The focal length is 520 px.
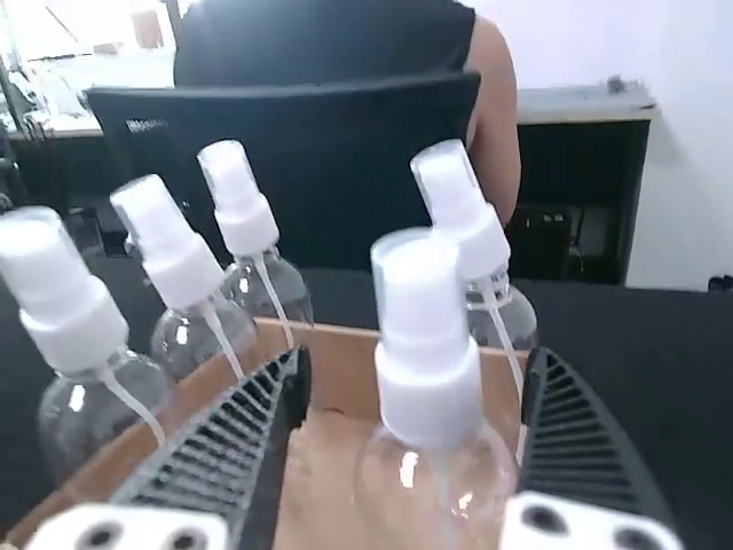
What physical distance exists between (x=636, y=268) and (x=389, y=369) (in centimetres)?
194.9

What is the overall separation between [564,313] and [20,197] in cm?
222.5

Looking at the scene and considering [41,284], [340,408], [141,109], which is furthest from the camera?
[141,109]

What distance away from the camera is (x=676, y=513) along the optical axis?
201 millimetres

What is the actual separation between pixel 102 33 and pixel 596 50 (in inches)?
79.84

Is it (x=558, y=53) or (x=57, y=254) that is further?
(x=558, y=53)

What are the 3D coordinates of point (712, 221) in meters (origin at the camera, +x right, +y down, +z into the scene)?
(1.094, -0.147, 1.615)

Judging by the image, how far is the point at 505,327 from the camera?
17.8cm

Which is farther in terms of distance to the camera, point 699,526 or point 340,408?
point 340,408

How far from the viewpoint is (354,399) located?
0.261 m

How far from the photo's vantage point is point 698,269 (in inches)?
67.22

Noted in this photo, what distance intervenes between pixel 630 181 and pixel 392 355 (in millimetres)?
1840

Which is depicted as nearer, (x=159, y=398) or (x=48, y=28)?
(x=159, y=398)

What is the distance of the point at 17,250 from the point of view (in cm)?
12.2

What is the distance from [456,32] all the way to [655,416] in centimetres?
62.1

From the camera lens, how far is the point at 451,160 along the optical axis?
16.2 cm

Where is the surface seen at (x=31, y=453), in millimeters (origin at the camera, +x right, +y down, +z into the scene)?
(-166, 93, 263)

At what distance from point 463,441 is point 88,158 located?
2.319 meters

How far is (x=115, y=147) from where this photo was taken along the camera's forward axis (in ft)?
2.080

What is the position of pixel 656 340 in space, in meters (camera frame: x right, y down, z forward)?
(0.169, 0.041, 0.296)

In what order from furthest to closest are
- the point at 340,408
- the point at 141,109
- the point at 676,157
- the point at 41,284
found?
1. the point at 676,157
2. the point at 141,109
3. the point at 340,408
4. the point at 41,284

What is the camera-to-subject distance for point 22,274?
12.4 cm

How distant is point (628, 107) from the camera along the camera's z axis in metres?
1.530
